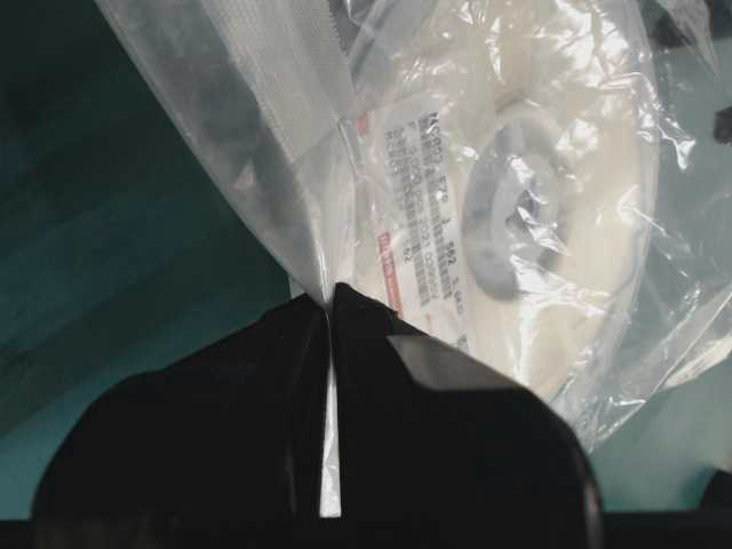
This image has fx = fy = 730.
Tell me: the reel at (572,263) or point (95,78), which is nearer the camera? Point (95,78)
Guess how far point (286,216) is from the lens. 16.3 cm
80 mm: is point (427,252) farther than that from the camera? Yes
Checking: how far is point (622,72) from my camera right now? 24.1 cm
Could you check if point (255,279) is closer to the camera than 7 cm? No
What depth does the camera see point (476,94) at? 19.4 cm
